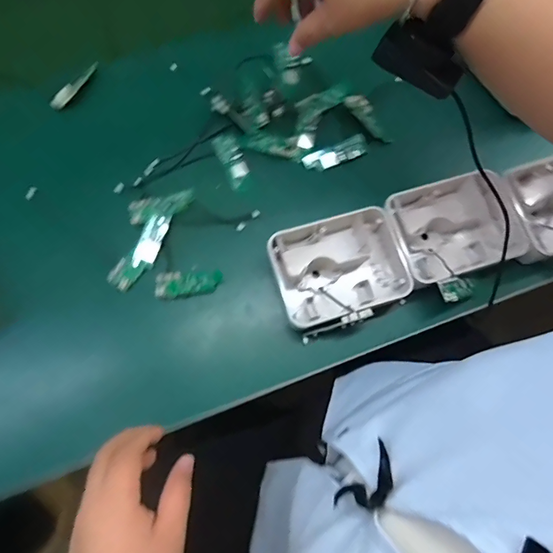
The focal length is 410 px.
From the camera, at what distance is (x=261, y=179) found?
46.6 cm

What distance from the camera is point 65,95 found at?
1.592 ft

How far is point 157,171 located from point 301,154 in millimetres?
165

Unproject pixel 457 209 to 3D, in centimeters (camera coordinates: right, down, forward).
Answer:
(20.3, -7.5, 46.4)

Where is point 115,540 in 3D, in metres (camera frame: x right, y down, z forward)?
(-0.111, 0.182, 0.284)

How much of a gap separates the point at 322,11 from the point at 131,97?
0.286 m

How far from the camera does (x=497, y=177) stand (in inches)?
16.86

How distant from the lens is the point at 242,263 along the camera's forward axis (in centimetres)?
45.4

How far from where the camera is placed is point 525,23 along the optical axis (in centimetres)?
28.3

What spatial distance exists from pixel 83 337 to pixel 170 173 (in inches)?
8.52

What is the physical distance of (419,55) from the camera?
32.0cm

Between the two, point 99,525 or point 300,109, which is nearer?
point 99,525

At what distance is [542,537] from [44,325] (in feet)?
1.609

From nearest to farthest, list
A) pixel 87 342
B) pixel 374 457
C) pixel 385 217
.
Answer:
1. pixel 374 457
2. pixel 385 217
3. pixel 87 342

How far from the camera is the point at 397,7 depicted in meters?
0.299

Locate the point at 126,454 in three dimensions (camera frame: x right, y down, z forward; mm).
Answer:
(-117, 140, 323)

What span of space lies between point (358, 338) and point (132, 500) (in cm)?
26.0

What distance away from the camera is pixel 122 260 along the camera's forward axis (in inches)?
17.21

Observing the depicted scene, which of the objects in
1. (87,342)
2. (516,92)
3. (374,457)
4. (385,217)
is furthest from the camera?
(87,342)

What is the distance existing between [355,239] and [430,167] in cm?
12.3

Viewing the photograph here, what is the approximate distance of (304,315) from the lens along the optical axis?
16.68 inches

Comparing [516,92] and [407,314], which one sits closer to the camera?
[516,92]

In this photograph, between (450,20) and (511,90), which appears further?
(511,90)
